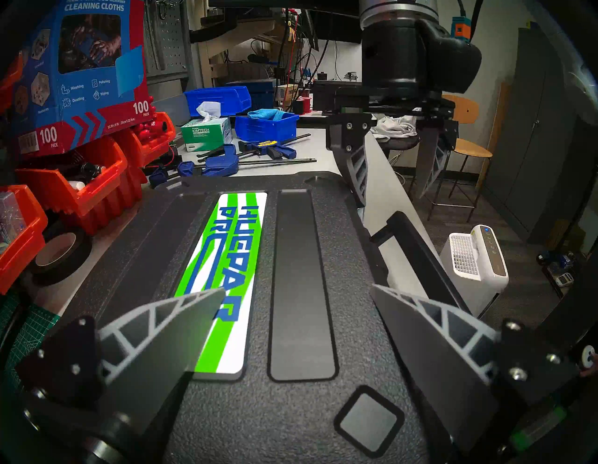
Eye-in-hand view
The picture puts the point at (457, 222) at a depth of 1.863 meters.
From the lens, the point at (182, 74) is about 0.652 meters away.
Subtracting the depth of the point at (171, 143) from that of the point at (498, 131) gives 1.455 meters.
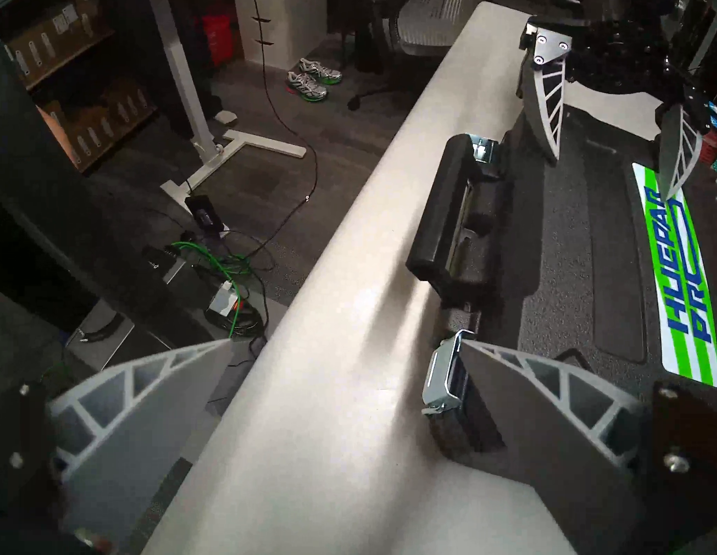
The picture puts the point at (500, 277) at a depth of 0.175 meters.
From the lens, the point at (261, 411) is about 0.226 meters away.
Subtracting the depth of the point at (272, 464) from that of the point at (243, 273) gives 1.007 meters.
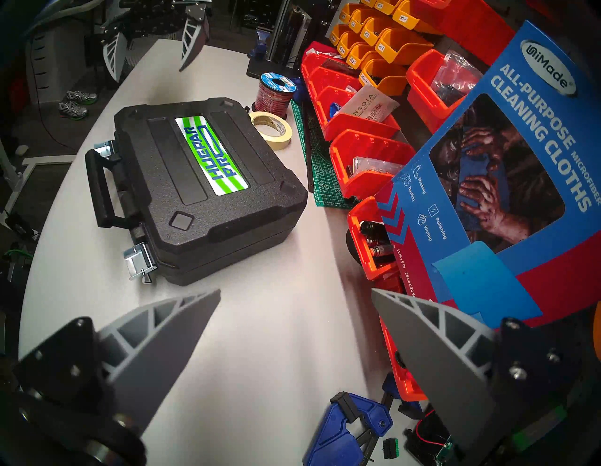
The picture puts the point at (214, 181) at a depth of 0.274 meters.
From the lens, the point at (256, 239) is about 0.306 meters away.
Subtracting the depth of the point at (327, 234) from that of the point at (83, 130) gives 0.888 meters.
